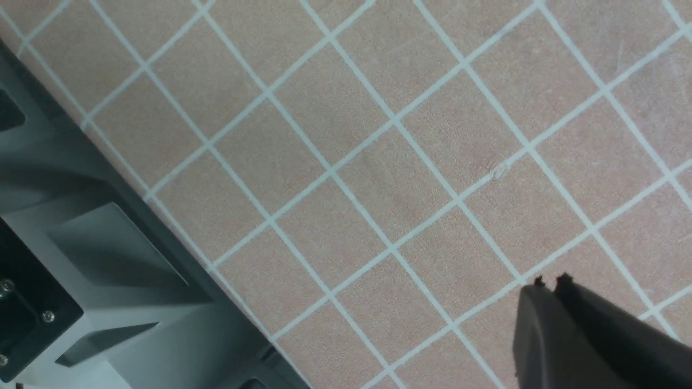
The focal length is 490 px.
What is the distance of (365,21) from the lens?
0.229 m

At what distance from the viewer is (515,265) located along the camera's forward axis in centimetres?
23.7

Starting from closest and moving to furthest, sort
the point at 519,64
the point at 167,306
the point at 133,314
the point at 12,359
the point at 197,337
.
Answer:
the point at 519,64, the point at 12,359, the point at 133,314, the point at 167,306, the point at 197,337

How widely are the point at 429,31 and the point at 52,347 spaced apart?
268 mm

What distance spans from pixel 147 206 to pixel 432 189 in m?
0.147

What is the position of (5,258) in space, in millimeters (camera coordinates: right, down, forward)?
(-194, 30, 272)

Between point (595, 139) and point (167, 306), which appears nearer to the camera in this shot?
point (595, 139)

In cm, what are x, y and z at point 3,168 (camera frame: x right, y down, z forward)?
(-30.4, -3.1, 42.4)

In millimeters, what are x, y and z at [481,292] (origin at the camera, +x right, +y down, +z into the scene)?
(61, 44, 241)

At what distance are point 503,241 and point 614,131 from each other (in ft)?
0.229

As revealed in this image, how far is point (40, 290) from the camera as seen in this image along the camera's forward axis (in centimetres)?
27.4

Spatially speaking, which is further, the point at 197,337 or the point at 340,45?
the point at 197,337

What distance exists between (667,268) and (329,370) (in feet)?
0.561

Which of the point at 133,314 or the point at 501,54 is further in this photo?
the point at 133,314

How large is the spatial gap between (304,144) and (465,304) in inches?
4.42

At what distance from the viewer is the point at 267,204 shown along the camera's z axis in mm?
248

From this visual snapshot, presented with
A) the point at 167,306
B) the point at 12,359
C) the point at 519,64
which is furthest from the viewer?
the point at 167,306

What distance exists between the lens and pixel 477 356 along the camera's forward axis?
0.808 feet

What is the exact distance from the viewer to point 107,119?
251 millimetres

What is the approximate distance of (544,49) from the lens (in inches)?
8.69

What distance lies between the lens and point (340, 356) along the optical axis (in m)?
0.255

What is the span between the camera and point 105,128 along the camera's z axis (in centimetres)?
25.2

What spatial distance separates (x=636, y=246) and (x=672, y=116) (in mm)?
61
